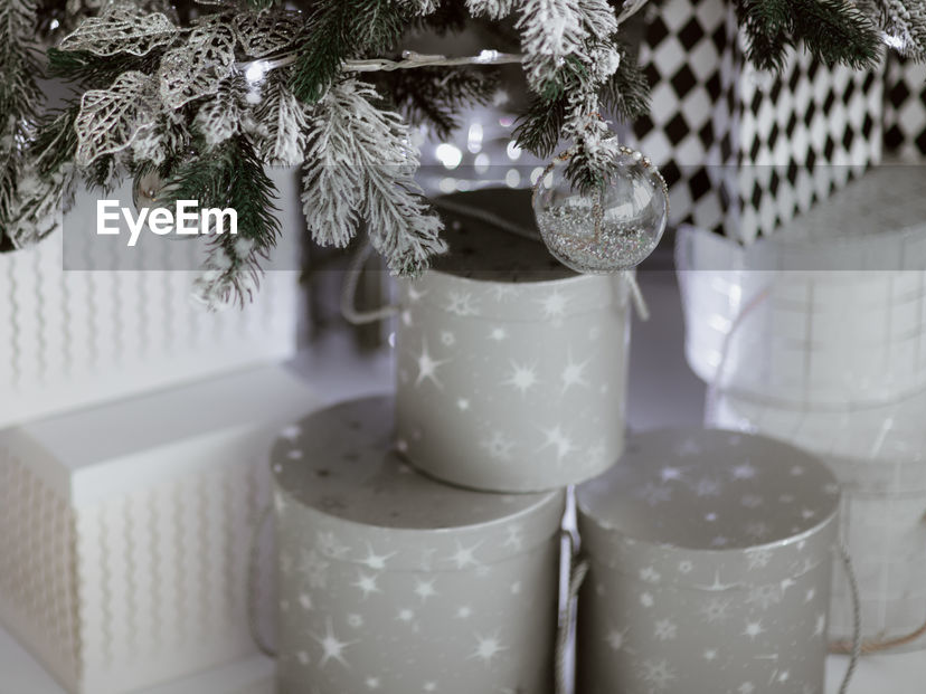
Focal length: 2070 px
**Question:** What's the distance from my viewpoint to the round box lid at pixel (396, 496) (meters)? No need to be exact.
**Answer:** 1.3

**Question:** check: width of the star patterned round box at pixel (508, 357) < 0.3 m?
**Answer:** yes

